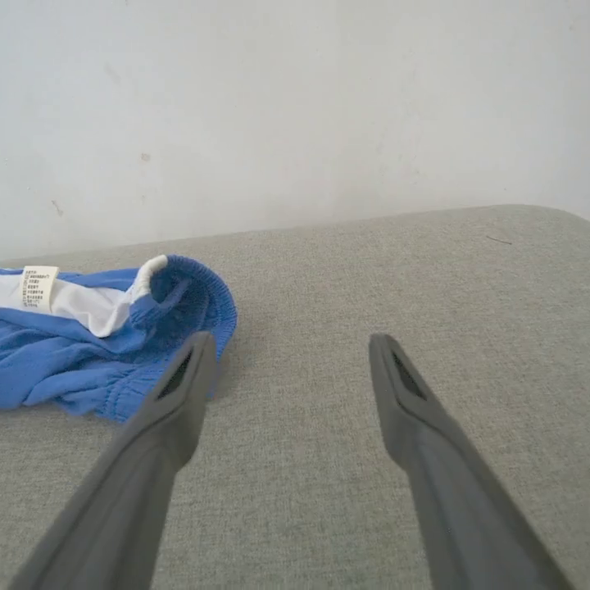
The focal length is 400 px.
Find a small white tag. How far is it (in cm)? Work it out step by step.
Location: (38, 275)
Edge pixels: (33, 308), (41, 267)
Apparent size = √((41 − 33)² + (308 − 267)²) = 42 px
Physical size ≈ 2.3 cm
Distance from the camera = focal length × physical size / apparent size = 400 × 2.3 / 42 = 21.9 cm
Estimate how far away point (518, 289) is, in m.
0.271
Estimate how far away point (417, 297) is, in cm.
26.7
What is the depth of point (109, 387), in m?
0.189
